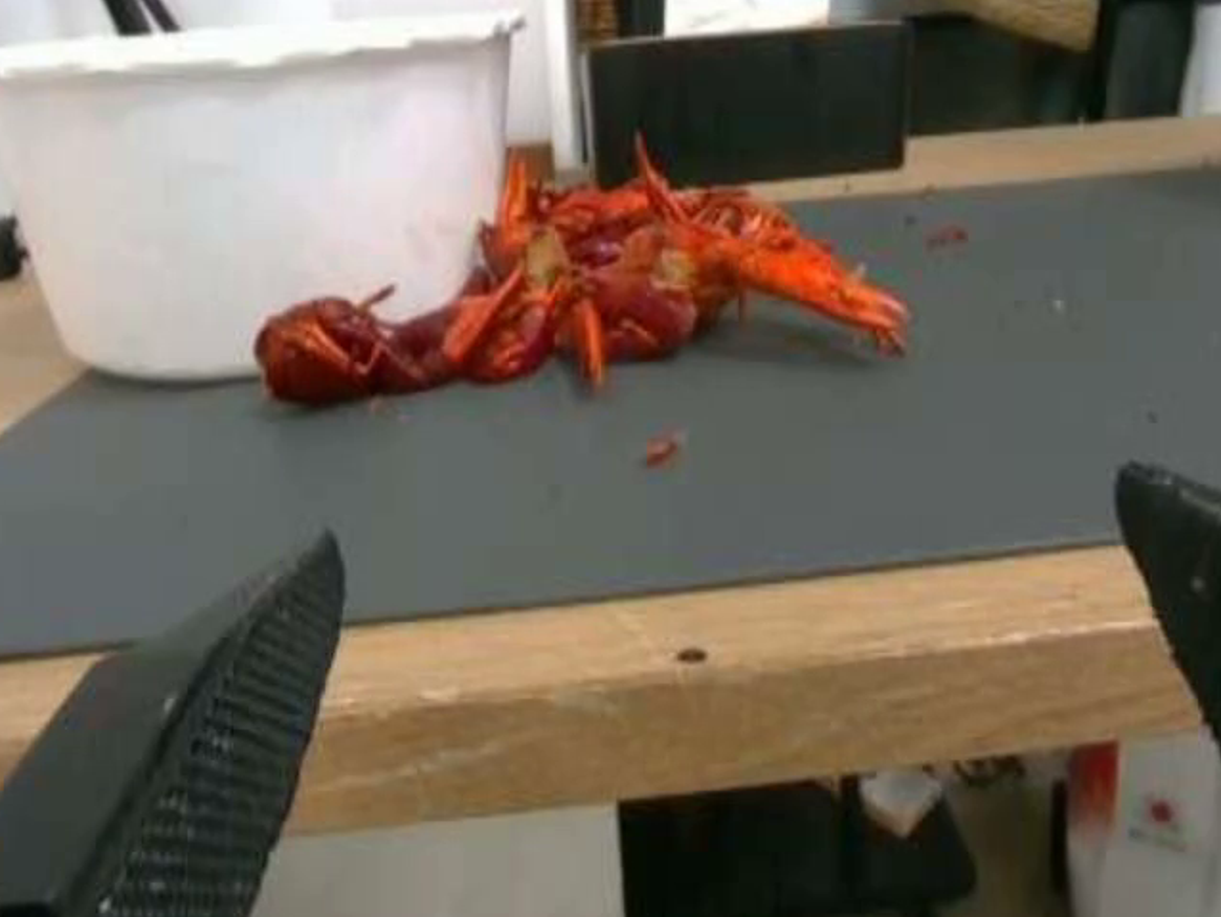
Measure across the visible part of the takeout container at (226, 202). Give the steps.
Actual size ≈ 18.4 cm
Endpoints: (20, 218), (499, 182)
Size in pixels = √((499 − 20)² + (218 − 182)²) = 480 px
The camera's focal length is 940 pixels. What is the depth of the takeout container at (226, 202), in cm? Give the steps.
Depth = focal length × actual size ÷ size in pixels = 940 × 18.4 ÷ 480 = 36.0 cm
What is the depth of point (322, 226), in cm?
34.4
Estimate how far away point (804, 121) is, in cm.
66.6
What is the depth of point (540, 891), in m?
1.026
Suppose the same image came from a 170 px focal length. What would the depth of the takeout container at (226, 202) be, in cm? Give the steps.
Depth = focal length × actual size ÷ size in pixels = 170 × 18.4 ÷ 480 = 6.5 cm
